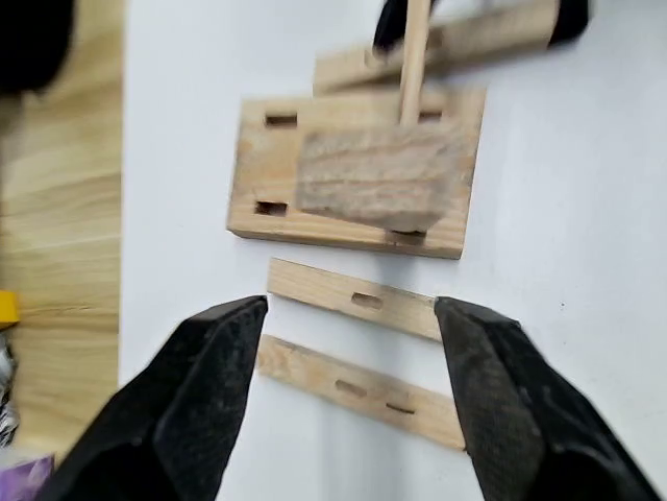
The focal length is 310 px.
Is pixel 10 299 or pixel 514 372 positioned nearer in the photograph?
pixel 514 372

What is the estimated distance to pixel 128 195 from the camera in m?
0.382

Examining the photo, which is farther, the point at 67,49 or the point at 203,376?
the point at 67,49

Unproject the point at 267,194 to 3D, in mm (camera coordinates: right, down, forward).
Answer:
(-69, -73, 289)

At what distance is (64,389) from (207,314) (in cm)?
51.7

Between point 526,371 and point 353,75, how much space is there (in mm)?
279

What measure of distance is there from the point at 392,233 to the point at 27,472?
577 millimetres

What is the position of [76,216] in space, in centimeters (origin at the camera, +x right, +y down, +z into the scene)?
(-35.9, -7.7, 42.7)

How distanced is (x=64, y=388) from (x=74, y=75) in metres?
0.425

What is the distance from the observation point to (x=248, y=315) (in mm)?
82

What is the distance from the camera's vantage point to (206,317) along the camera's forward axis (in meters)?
0.071

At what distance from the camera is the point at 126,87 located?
1.276 ft

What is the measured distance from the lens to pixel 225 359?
70mm

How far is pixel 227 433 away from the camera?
7.4 centimetres

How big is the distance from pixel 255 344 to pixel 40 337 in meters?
0.535

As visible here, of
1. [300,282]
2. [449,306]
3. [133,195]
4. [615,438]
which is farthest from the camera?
[133,195]

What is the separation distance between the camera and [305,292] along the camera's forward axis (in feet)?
0.924

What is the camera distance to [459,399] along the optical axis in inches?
3.24

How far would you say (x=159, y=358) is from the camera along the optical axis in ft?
0.198

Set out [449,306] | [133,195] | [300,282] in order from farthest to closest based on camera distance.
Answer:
[133,195] → [300,282] → [449,306]

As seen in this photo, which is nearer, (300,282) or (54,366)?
(300,282)

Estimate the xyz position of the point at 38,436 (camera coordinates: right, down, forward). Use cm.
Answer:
(-43.1, 23.0, 43.9)

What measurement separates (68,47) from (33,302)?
35.9 cm
